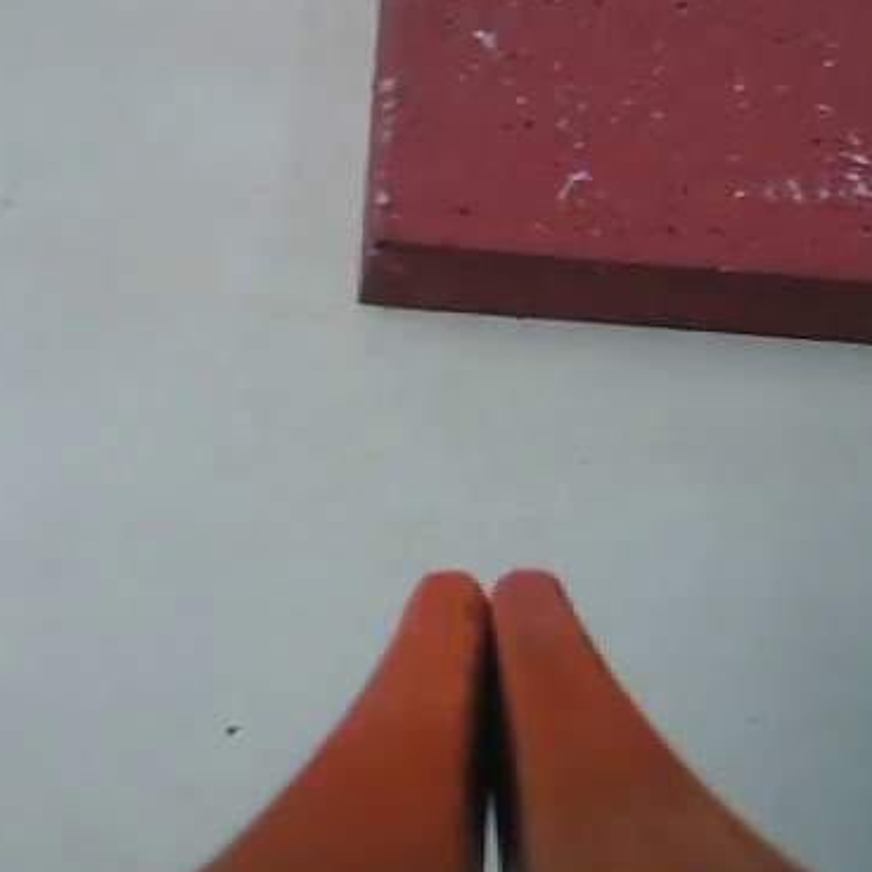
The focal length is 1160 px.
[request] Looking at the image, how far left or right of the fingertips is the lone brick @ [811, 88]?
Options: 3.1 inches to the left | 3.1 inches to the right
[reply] 3.1 inches to the right
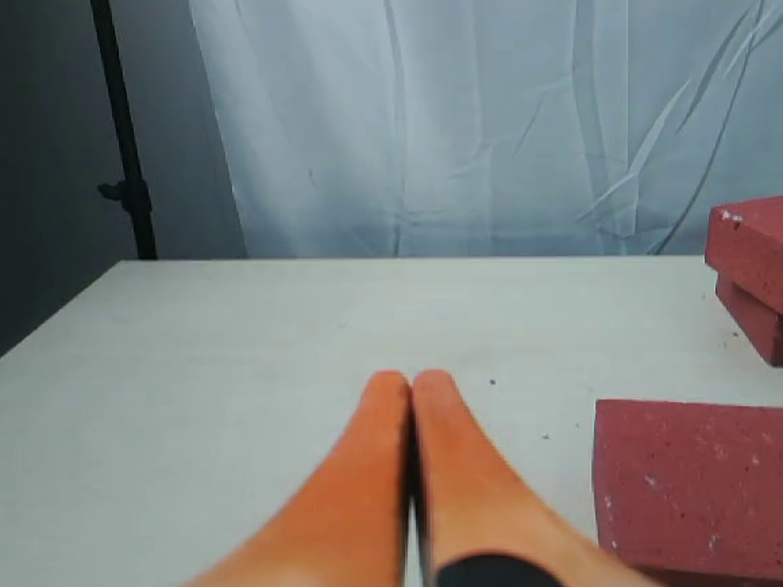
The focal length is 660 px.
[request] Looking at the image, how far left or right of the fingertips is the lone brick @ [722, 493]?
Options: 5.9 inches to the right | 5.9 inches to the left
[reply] 5.9 inches to the right
